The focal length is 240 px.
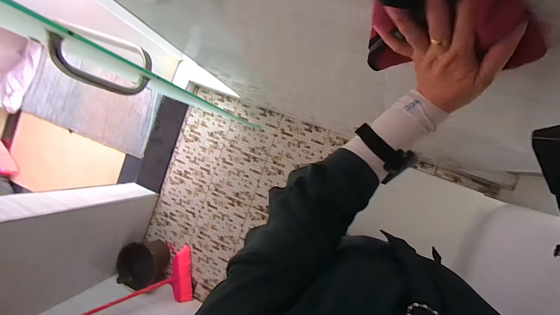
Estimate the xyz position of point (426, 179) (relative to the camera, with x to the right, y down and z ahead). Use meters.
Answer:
(0.547, 0.084, 0.899)

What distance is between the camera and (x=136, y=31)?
1.240 m

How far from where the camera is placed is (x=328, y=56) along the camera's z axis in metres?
1.289

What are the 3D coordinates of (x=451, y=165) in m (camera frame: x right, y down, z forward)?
(0.878, 0.042, 1.234)

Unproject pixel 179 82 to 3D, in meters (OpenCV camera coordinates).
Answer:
(-0.612, -0.457, 1.463)

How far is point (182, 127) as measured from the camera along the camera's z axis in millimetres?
1551

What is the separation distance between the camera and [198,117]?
1.524 m

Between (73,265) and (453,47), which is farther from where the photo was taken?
(73,265)

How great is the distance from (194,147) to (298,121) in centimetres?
68.2

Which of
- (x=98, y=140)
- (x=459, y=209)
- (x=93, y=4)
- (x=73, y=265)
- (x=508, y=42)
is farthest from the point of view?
(x=98, y=140)

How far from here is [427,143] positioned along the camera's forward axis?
1.249 m

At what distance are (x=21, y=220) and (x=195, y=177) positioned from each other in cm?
75.9

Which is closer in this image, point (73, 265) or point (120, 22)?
point (120, 22)

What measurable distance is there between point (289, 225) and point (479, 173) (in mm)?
1272

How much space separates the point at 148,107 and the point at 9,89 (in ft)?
3.458

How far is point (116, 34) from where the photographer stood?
45.84 inches

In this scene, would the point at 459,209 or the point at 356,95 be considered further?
the point at 356,95

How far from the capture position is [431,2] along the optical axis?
0.728 feet

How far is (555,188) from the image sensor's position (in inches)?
9.96

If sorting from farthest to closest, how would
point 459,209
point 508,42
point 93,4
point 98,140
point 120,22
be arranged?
point 98,140 > point 120,22 > point 93,4 > point 459,209 > point 508,42

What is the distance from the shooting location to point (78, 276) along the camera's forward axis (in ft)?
4.458

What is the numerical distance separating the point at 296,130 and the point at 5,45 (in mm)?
2103

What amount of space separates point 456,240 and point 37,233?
5.691ft
